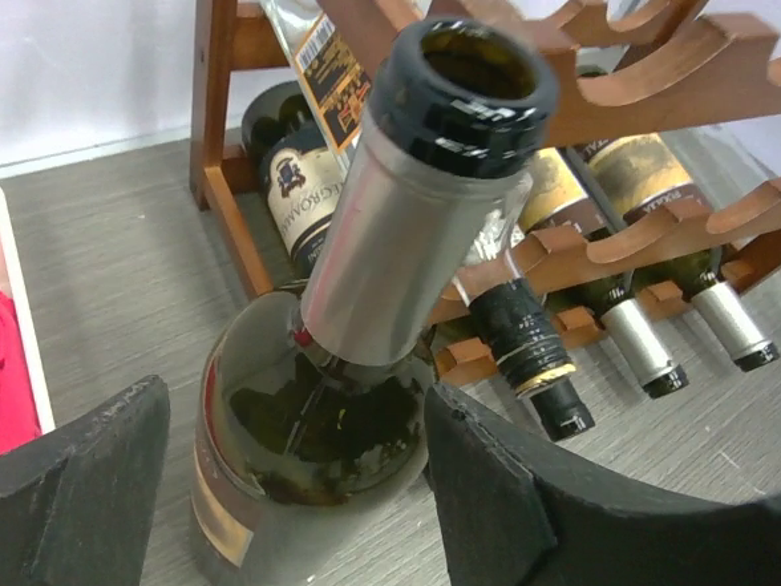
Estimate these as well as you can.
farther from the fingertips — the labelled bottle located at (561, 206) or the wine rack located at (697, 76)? the labelled bottle
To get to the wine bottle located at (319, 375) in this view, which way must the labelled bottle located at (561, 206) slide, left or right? left
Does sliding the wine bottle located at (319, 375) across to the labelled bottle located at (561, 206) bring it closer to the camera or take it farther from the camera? farther
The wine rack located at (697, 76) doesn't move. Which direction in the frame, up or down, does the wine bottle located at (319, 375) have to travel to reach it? up
